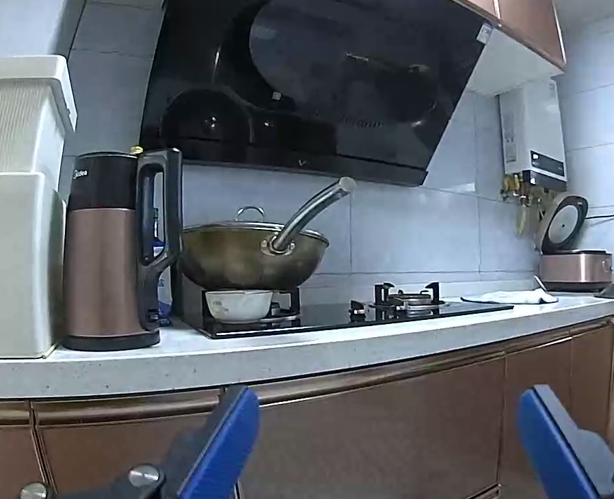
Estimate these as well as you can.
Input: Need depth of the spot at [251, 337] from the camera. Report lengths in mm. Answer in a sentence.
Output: The estimated depth of the spot at [251, 337] from the camera is 620mm.
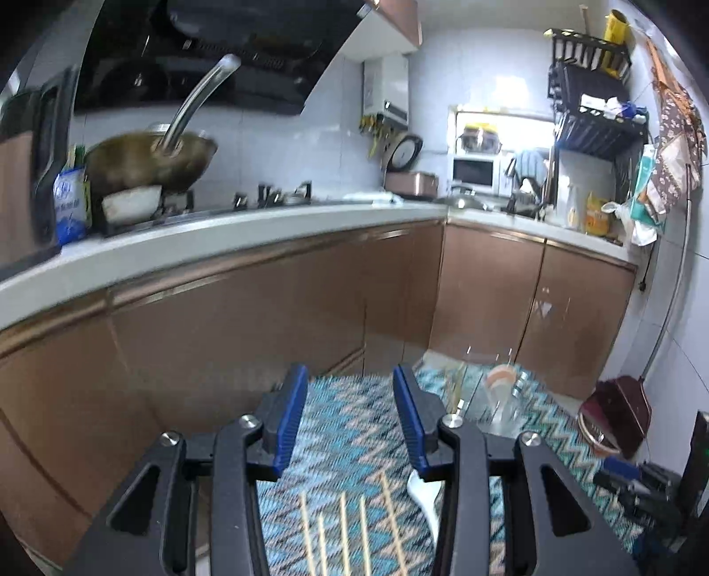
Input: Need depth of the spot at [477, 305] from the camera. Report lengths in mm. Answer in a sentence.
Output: The estimated depth of the spot at [477, 305] from the camera is 1120mm.
